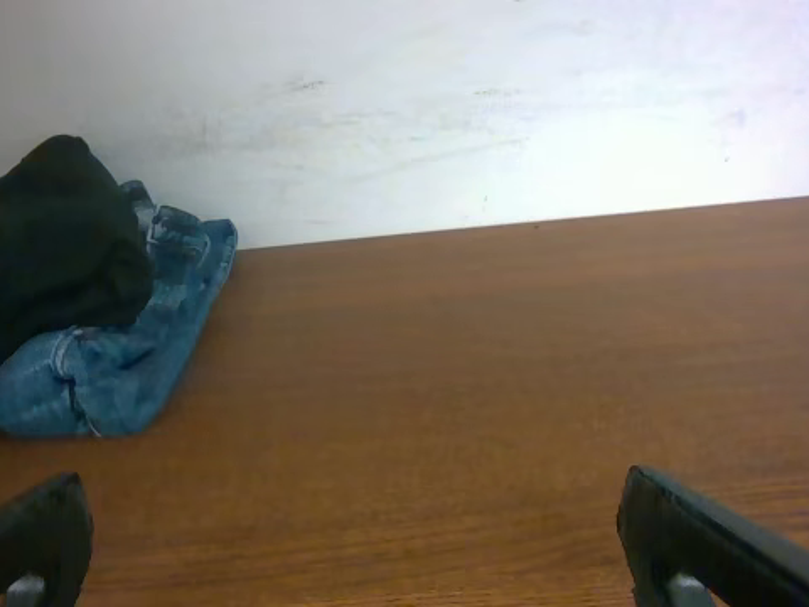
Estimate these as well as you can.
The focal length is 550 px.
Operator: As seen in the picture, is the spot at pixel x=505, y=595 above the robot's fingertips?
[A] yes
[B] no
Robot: [B] no
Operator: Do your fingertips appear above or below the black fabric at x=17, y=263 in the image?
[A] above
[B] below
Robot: [B] below
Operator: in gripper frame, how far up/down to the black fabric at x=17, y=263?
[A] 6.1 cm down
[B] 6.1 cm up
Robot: [A] 6.1 cm down
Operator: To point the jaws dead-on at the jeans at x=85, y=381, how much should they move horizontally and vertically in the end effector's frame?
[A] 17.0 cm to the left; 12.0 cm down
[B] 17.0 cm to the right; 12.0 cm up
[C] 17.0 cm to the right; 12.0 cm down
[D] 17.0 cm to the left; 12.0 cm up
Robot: [A] 17.0 cm to the left; 12.0 cm down
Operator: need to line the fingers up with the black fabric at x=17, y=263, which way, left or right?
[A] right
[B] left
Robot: [B] left
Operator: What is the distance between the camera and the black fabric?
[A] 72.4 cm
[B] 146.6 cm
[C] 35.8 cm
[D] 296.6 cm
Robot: [C] 35.8 cm
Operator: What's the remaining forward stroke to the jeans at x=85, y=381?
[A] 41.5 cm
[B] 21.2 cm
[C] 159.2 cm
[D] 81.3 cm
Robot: [B] 21.2 cm
